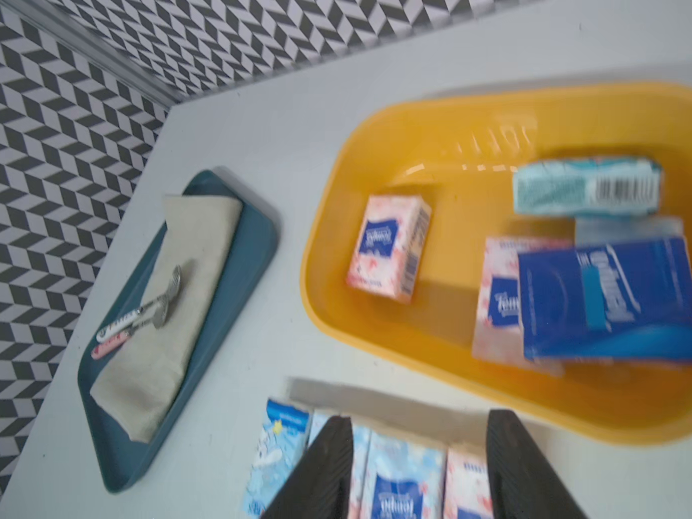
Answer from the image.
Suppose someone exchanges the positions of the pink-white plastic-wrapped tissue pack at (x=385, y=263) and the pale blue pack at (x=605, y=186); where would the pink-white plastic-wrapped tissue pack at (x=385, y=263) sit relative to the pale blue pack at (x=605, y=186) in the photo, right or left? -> Right.
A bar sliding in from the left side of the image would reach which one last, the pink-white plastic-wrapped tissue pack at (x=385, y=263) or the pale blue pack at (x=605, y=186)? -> The pale blue pack.
